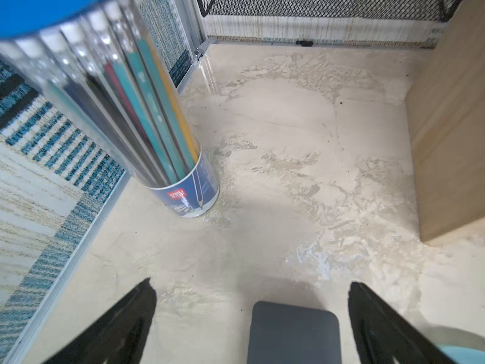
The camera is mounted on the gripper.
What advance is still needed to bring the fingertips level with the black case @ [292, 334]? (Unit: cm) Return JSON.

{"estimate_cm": 3.0}

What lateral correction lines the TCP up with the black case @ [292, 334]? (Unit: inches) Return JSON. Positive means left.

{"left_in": -1.3}

